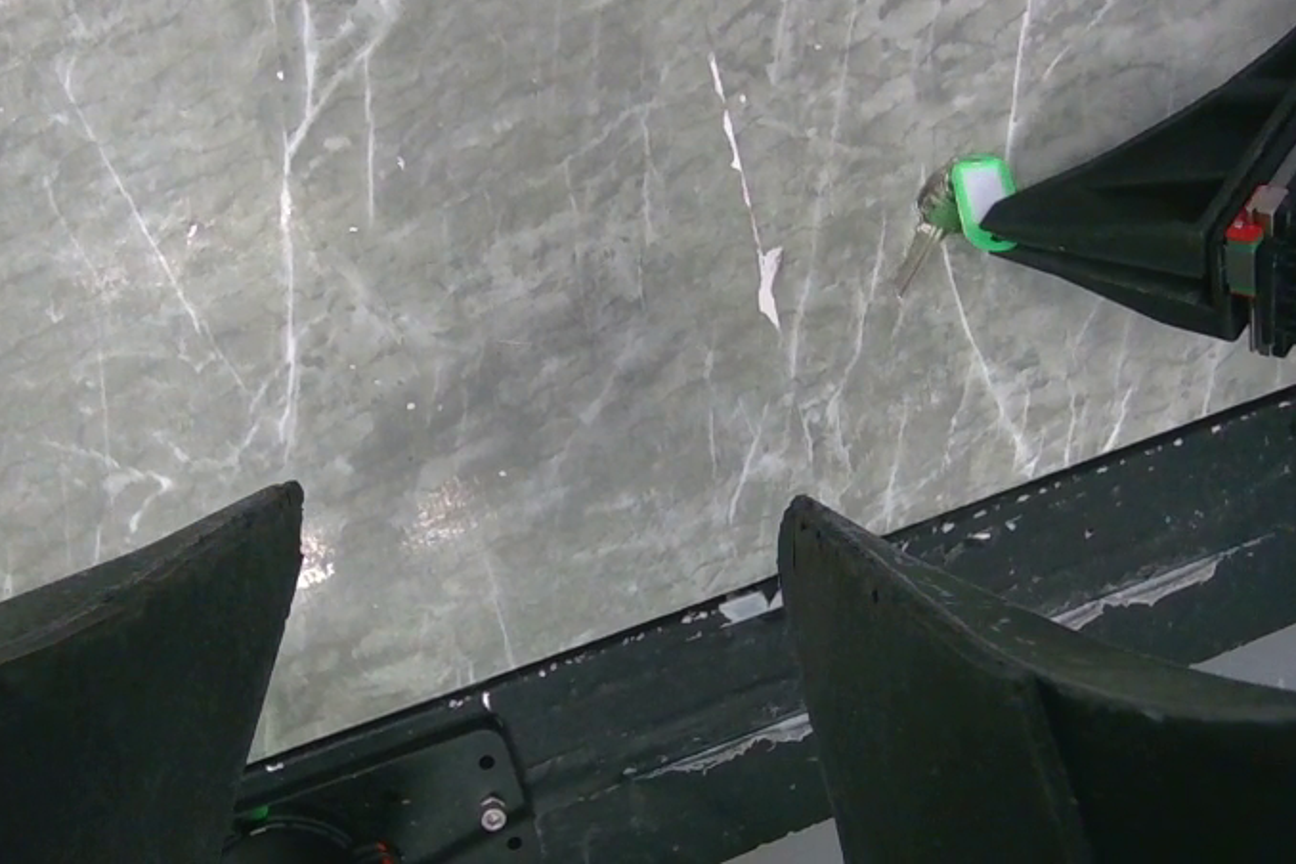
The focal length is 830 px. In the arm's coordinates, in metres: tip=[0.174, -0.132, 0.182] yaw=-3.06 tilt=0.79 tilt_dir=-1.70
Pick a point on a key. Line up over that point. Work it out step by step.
Key: at (935, 199)
Spot straight below the gripper: (464, 402)
Offset right in the picture ≈ 0.193 m
Offset up in the picture ≈ 0.084 m
Picture right, in the arm's axes = (cos(yaw), sin(yaw)) = (cos(-3.06), sin(-3.06)) = (-0.997, -0.082)
Picture up, in the arm's axes = (-sin(yaw), cos(yaw)) = (0.082, -0.997)
Move = offset right × picture right + offset up × picture up = 0.193 × (-0.997, -0.082) + 0.084 × (0.082, -0.997) = (-0.186, -0.100) m
Goal = tip + move = (0.174, -0.132) + (-0.186, -0.100) = (-0.012, -0.232) m
Length of the move = √((-0.186)² + (-0.100)²) = 0.211 m
Already lined up (within 0.02 m)? 0.211 ≥ 0.02, so no
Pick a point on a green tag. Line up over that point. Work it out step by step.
Green tag: at (981, 176)
Spot straight below the gripper: (464, 402)
Offset right in the picture ≈ 0.203 m
Offset up in the picture ≈ 0.091 m
Picture right, in the arm's axes = (cos(yaw), sin(yaw)) = (cos(-3.06), sin(-3.06)) = (-0.997, -0.082)
Picture up, in the arm's axes = (-sin(yaw), cos(yaw)) = (0.082, -0.997)
Move = offset right × picture right + offset up × picture up = 0.203 × (-0.997, -0.082) + 0.091 × (0.082, -0.997) = (-0.195, -0.107) m
Goal = tip + move = (0.174, -0.132) + (-0.195, -0.107) = (-0.021, -0.239) m
Length of the move = √((-0.195)² + (-0.107)²) = 0.222 m
Already lined up (within 0.02 m)? 0.222 ≥ 0.02, so no
